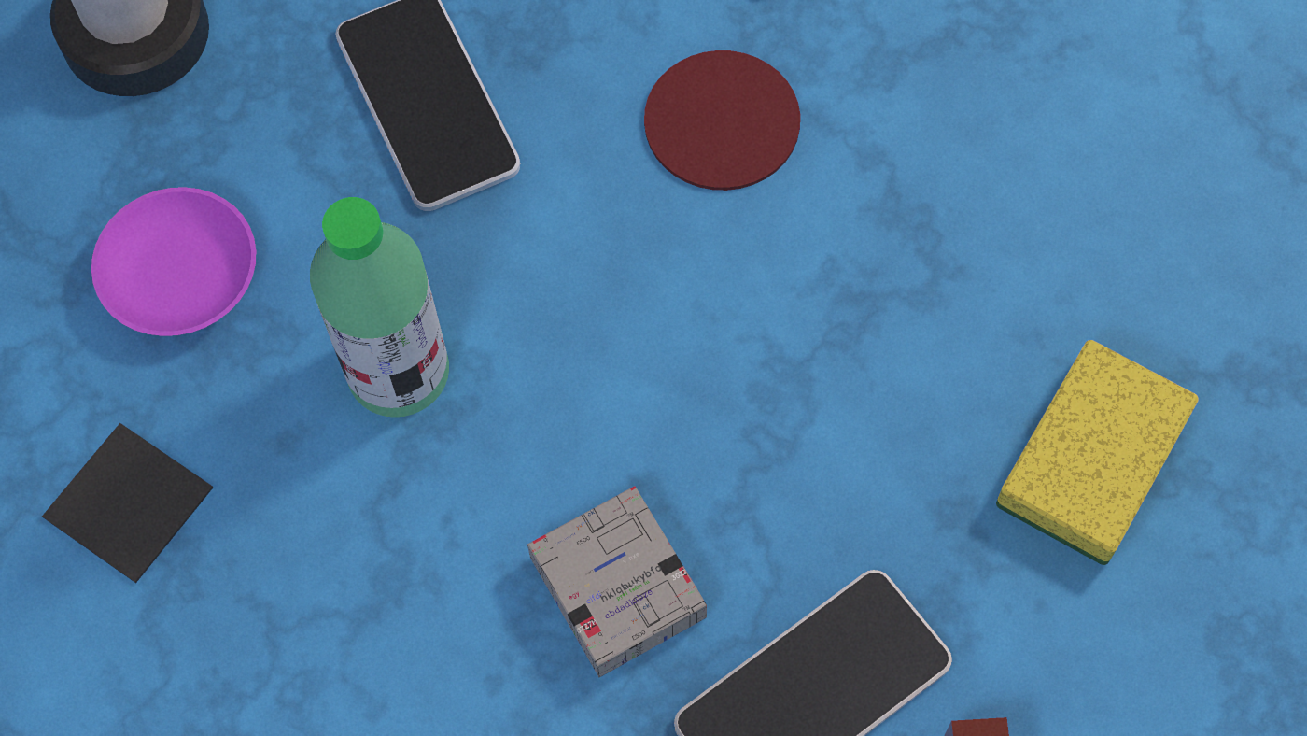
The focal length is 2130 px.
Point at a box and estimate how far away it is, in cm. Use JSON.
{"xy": [617, 581], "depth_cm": 120.5}
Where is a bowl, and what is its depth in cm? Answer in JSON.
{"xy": [174, 261], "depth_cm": 131.2}
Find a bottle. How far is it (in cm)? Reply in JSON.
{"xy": [378, 310], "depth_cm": 114.4}
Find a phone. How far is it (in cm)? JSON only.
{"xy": [827, 671], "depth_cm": 120.3}
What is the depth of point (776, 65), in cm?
136.5
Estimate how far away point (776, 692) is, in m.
1.20
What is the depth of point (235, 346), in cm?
129.4
